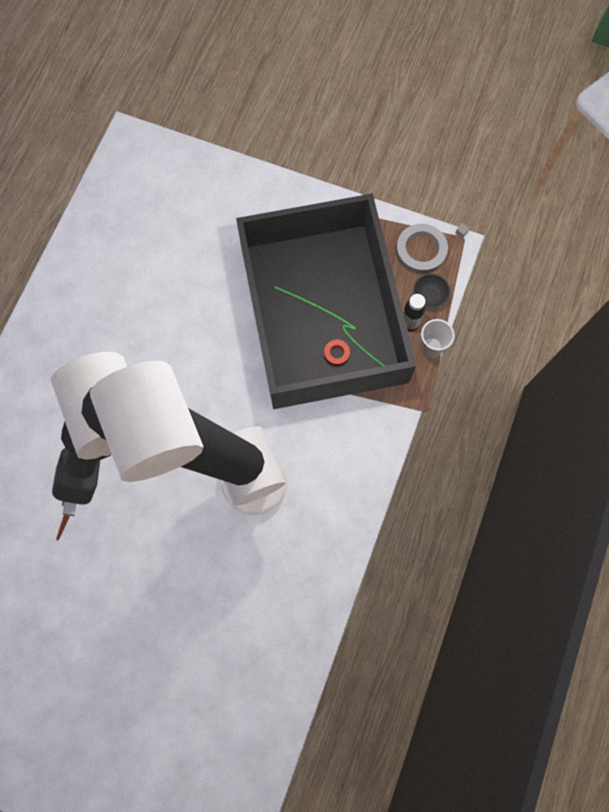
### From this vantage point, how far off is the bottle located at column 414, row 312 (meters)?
1.59

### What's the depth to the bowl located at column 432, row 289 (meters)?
1.71

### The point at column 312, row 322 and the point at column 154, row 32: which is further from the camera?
point at column 154, row 32

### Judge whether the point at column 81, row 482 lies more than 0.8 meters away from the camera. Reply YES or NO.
YES.

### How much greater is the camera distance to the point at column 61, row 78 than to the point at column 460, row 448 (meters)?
0.38

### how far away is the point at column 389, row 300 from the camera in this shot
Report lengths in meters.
1.62

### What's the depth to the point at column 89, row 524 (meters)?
1.58

